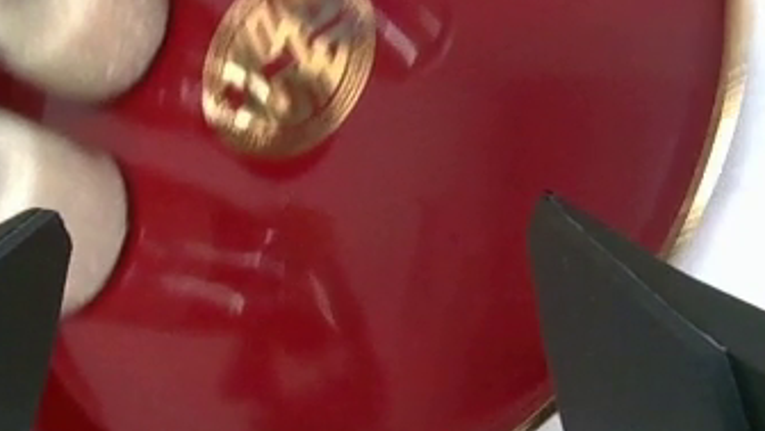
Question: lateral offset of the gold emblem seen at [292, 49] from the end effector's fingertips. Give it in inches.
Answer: 0.2in to the left

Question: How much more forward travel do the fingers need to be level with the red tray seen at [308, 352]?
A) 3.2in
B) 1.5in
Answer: B) 1.5in

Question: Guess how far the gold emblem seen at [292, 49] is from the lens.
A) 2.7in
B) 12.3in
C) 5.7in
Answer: B) 12.3in

